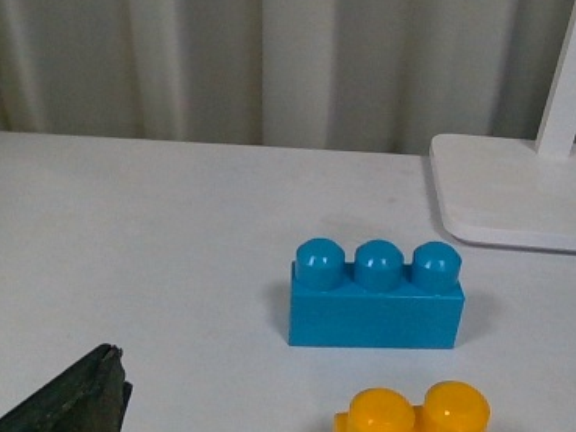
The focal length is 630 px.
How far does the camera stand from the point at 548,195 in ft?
1.579

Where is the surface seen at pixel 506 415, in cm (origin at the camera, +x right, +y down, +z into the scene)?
(11.3, 10.4, 31.2)

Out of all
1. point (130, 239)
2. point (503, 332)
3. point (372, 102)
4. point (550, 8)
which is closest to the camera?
point (503, 332)

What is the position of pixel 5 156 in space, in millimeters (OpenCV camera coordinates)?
(-246, -51, 558)

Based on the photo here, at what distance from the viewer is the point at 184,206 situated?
1.613 ft

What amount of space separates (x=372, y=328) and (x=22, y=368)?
0.192 m

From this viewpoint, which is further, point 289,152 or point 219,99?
point 219,99

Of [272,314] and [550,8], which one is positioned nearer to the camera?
[272,314]

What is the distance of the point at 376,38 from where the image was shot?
616 mm

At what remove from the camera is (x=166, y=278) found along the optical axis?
0.410 m

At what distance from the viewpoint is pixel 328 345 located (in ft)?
1.157

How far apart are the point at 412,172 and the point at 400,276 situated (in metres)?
0.234

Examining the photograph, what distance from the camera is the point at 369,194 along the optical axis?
0.517m

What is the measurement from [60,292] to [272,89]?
0.319 meters

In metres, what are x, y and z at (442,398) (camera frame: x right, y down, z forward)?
(0.063, 0.074, 0.246)

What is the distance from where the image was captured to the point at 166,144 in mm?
592

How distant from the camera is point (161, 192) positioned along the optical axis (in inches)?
20.03

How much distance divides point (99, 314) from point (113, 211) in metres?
0.122

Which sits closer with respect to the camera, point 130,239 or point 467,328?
point 467,328

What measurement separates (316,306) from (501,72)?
357mm

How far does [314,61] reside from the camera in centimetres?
59.8

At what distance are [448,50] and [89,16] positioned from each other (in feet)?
1.132

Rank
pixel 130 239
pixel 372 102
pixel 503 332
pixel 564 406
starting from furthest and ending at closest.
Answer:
pixel 372 102, pixel 130 239, pixel 503 332, pixel 564 406
